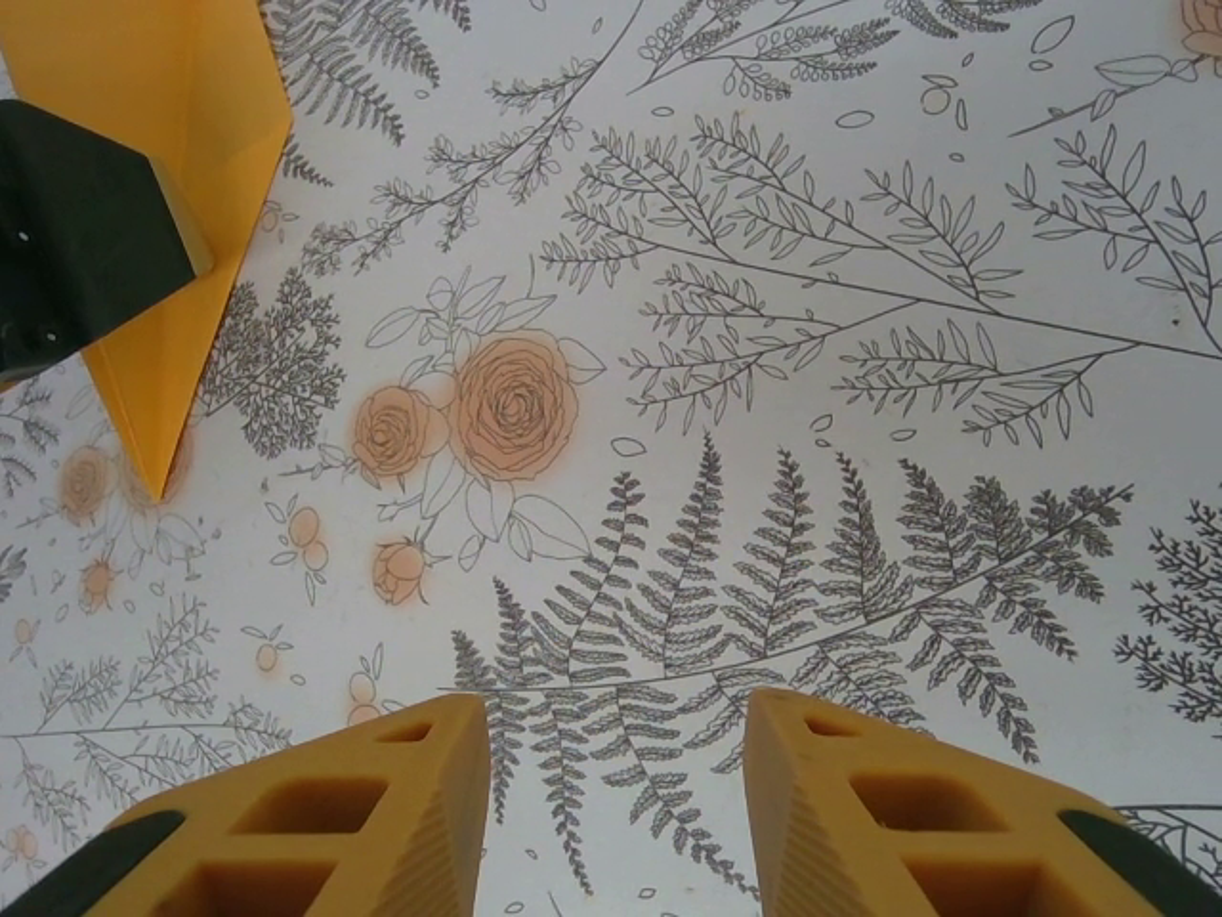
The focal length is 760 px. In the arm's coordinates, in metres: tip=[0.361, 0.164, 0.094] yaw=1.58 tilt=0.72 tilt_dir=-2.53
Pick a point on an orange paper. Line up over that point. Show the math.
Orange paper: at (176, 77)
Going straight down, the gripper lands at: (781, 650)
Offset right in the image ≈ -0.201 m
Offset up in the image ≈ 0.186 m
Image right, in the arm's axes = (cos(yaw), sin(yaw)) = (cos(1.58), sin(1.58)) = (-0.009, 1.000)
Image up, in the arm's axes = (-sin(yaw), cos(yaw)) = (-1.000, -0.009)
Move = offset right · image right + offset up · image up = -0.201 · (-0.009, 1.000) + 0.186 · (-1.000, -0.009) = (-0.184, -0.203) m
Goal = tip + move = (0.361, 0.164) + (-0.184, -0.203) = (0.177, -0.039) m
Length of the move = √((-0.184)² + (-0.203)²) = 0.274 m
Lined up already (within 0.02 m)? 0.274 ≥ 0.02, so no
